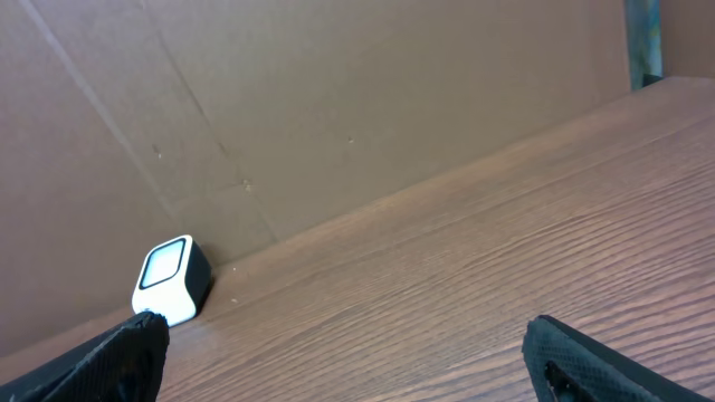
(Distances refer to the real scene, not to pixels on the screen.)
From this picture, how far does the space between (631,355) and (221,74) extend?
584 mm

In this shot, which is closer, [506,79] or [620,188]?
[620,188]

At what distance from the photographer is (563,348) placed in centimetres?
7.9

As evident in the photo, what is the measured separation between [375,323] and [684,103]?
0.550 metres

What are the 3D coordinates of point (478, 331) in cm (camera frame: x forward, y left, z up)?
(32.0, -11.0, -11.7)

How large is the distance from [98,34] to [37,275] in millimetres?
453

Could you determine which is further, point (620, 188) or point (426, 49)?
point (426, 49)

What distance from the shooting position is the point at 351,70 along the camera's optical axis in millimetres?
569

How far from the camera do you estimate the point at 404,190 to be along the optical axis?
644 mm

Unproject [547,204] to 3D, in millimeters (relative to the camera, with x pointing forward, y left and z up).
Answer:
(438, -235, -7)

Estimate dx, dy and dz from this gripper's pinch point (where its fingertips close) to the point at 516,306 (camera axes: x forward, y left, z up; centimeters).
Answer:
(23.2, -14.7, -6.2)

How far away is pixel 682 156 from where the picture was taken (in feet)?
1.369

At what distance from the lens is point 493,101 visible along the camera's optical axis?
606 mm

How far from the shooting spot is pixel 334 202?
649 mm

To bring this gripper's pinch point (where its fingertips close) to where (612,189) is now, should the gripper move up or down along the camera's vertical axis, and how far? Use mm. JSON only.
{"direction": "up", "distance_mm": 47}

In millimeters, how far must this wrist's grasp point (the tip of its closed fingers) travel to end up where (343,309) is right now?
338

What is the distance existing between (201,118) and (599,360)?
1.992 ft

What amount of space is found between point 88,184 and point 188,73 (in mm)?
260

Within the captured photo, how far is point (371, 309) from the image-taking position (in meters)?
0.400

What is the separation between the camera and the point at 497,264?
0.385m

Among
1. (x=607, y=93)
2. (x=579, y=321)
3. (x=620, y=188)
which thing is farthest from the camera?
(x=607, y=93)

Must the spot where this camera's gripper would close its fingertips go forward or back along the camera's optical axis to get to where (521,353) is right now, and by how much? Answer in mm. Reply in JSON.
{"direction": "forward", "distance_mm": 190}

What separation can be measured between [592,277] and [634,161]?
218 millimetres

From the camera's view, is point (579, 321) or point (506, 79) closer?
point (579, 321)

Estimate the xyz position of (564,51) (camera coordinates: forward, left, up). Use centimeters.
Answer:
(58.6, -34.4, 24.1)

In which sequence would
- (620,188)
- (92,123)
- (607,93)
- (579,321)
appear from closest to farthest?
(579,321) → (620,188) → (92,123) → (607,93)

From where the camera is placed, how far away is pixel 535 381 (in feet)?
0.295
